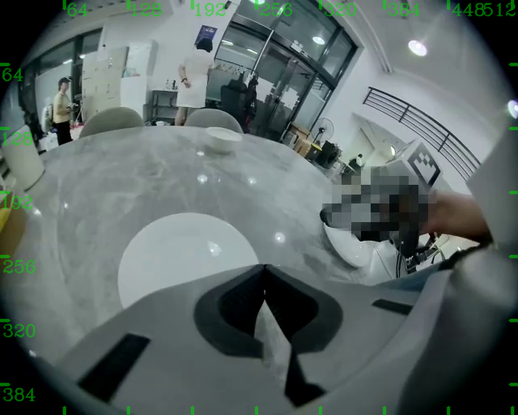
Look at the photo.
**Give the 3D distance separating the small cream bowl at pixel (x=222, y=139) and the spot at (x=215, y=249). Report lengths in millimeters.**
About 253 millimetres.

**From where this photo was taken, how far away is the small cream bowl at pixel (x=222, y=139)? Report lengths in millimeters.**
About 270 millimetres.

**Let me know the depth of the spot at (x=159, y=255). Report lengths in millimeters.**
About 109 millimetres.

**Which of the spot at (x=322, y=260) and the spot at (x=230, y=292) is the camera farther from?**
The spot at (x=322, y=260).

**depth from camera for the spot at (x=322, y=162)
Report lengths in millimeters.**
About 3609 millimetres.

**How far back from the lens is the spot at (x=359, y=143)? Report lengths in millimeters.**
About 3739 millimetres.

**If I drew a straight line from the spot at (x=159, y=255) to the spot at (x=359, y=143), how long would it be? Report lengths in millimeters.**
About 5895 millimetres.

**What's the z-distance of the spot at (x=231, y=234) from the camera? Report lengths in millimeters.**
About 162 millimetres.

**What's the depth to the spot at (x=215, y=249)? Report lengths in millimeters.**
About 144 millimetres.

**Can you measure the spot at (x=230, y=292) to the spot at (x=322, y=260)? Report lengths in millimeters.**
About 190 millimetres.

